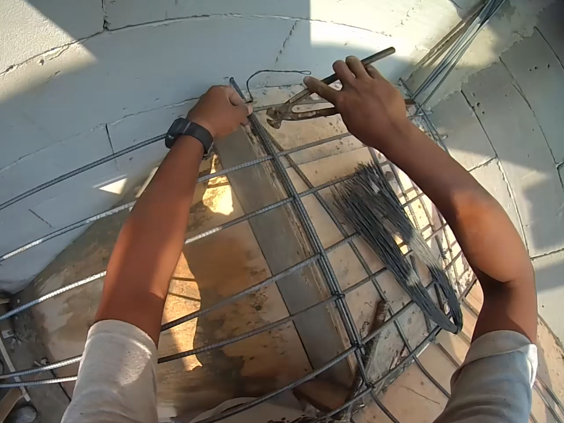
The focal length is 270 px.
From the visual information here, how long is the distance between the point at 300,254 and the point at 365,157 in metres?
0.286

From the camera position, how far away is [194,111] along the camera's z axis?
0.401m

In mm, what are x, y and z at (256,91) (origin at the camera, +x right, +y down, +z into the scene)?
(-46, -259, 539)

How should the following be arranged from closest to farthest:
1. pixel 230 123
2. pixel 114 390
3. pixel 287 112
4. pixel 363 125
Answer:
pixel 114 390, pixel 363 125, pixel 230 123, pixel 287 112

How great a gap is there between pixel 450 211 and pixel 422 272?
14.27 inches

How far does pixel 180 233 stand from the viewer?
0.324m

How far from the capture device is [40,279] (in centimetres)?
82.2

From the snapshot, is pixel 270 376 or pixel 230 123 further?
pixel 270 376

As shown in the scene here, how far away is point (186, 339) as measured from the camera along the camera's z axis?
0.636m

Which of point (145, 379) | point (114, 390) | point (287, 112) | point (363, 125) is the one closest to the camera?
point (114, 390)

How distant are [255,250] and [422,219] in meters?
0.434

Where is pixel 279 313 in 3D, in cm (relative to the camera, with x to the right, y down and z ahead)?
(-0.1, 23.8, 60.3)

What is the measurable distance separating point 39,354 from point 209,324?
1123 mm

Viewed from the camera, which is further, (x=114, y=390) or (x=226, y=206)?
(x=226, y=206)

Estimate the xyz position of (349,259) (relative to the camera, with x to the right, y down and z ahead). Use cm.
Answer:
(12.8, 8.6, 49.0)

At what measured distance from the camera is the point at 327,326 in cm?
48.5

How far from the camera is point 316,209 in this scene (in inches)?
19.53

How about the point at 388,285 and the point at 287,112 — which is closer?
the point at 287,112

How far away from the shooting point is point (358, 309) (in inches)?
18.50

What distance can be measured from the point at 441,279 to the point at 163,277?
0.575 meters

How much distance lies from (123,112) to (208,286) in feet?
1.469

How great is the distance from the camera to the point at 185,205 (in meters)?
0.330

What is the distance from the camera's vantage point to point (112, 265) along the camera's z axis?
263 millimetres
